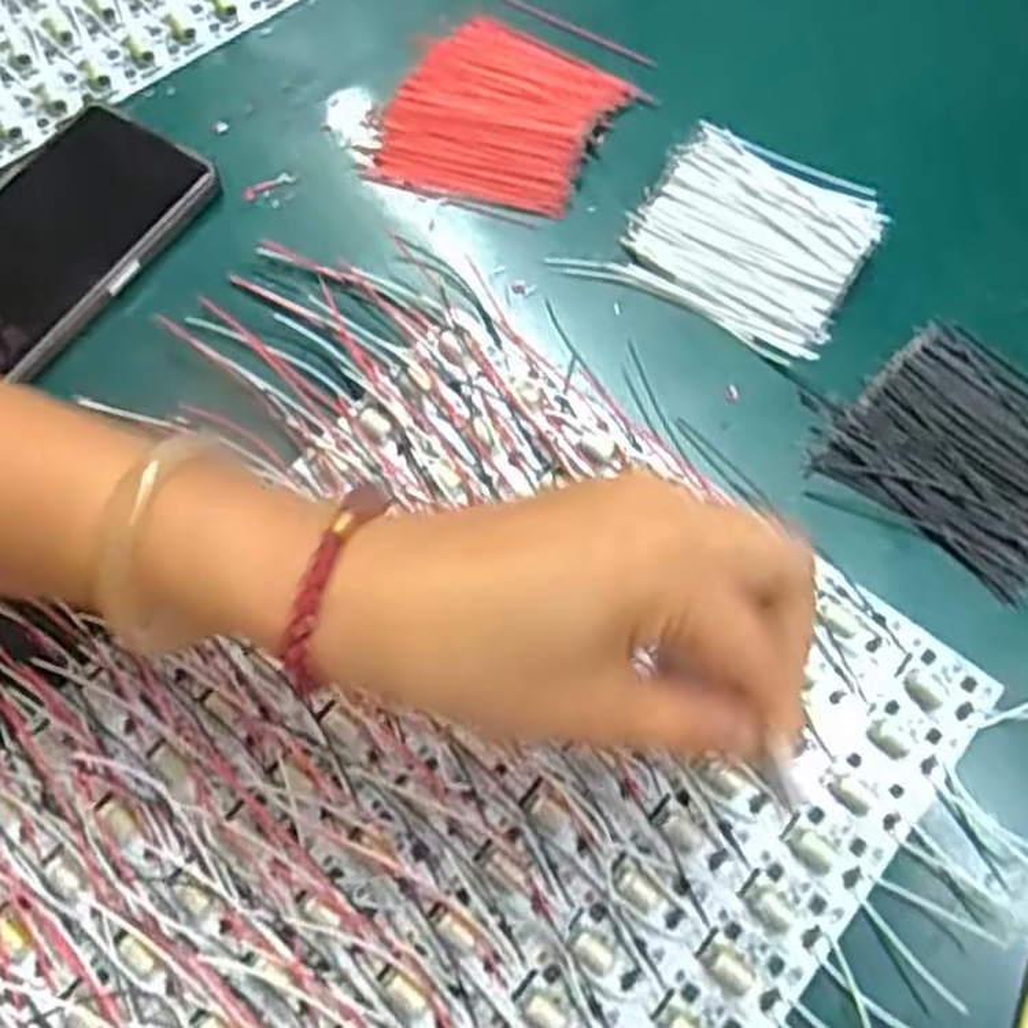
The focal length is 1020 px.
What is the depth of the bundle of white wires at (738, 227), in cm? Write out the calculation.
Endpoints: (559, 259), (807, 360)
Actual span: about 10.8 cm
Apparent span = sqrt((807 - 559)^2 + (360 - 259)^2) = 268 px
Distance = focal length * actual span / apparent span = 1020 * 10.8 / 268 = 41.1 cm
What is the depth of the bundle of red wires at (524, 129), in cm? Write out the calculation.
Endpoints: (368, 174), (648, 98)
Actual span: about 12.5 cm
Apparent span = sqrt((648 - 368)^2 + (174 - 98)^2) = 290 px
Distance = focal length * actual span / apparent span = 1020 * 12.5 / 290 = 44.0 cm
